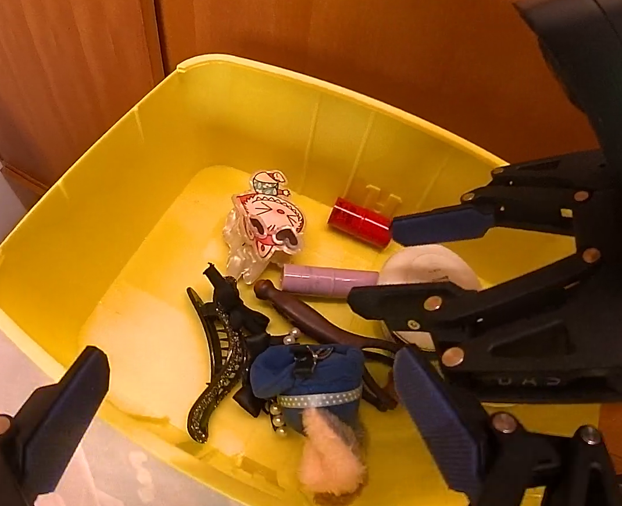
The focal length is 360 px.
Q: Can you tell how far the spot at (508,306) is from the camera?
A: 0.102 m
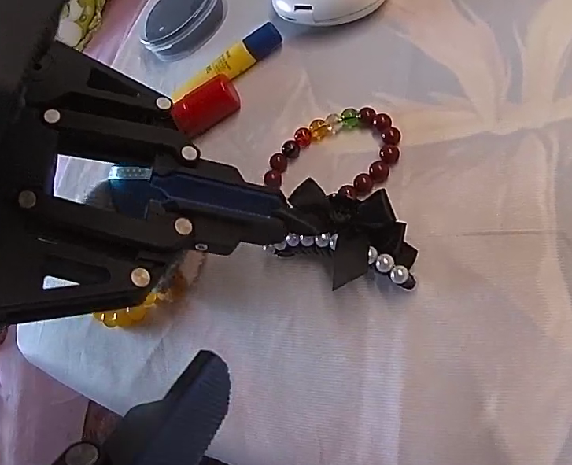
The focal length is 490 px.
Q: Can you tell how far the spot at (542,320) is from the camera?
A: 0.176 m
